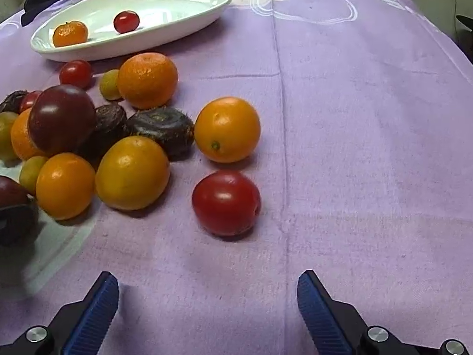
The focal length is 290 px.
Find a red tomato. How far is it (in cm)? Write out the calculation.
Location: (224, 200)
Opposite edges: (197, 218), (257, 188)
Span in pixels = sqrt((257 - 197)^2 + (218 - 188)^2) = 67 px
True span ≈ 3.1 cm
Distance from the camera = focal length * true span / span in pixels = 290 * 3.1 / 67 = 13.4 cm
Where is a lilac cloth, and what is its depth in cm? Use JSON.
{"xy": [398, 181], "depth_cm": 14.8}
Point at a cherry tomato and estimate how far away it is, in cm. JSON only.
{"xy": [126, 22], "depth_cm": 28.1}
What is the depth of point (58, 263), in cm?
14.2
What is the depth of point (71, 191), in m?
0.14
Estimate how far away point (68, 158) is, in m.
0.14
